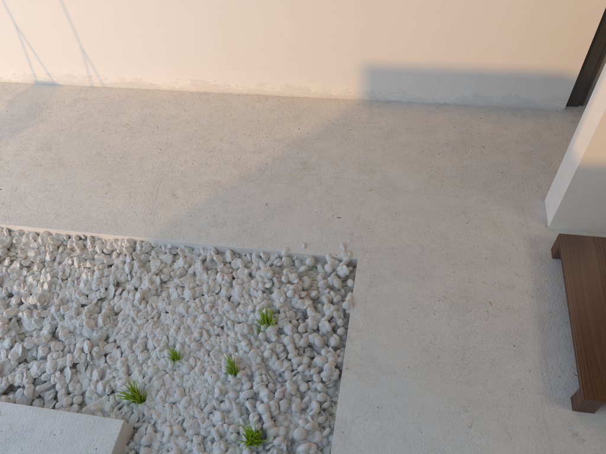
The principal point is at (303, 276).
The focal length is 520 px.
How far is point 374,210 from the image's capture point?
2.34 m

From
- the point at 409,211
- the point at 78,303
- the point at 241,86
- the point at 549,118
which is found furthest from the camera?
the point at 241,86

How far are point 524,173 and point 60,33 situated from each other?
2.50m

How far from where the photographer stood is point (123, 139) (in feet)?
9.01

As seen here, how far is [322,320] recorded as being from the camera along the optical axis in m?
2.02

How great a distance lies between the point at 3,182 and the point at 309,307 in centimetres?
172

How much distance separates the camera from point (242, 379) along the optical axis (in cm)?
189

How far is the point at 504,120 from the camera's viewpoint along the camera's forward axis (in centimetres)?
265

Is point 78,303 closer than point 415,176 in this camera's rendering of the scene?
Yes

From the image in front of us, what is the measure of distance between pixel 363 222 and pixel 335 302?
43cm

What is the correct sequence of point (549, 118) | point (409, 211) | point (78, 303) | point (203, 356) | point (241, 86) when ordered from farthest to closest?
point (241, 86)
point (549, 118)
point (409, 211)
point (78, 303)
point (203, 356)

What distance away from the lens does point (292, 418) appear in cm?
183

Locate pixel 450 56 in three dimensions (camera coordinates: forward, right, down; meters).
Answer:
(2.54, 0.72, -1.07)

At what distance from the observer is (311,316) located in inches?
79.6

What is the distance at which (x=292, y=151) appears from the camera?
8.56ft

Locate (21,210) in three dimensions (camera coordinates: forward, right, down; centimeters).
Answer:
(249, -134, -32)

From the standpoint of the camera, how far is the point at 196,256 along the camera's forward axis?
2.31 m

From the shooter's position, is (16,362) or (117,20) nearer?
(16,362)

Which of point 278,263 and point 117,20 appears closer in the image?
point 278,263

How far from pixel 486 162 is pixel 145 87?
1.92 m

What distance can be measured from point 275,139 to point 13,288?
140cm

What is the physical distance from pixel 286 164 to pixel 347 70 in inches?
24.1

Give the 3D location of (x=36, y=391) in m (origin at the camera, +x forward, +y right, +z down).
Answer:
(1.95, -0.99, 0.43)
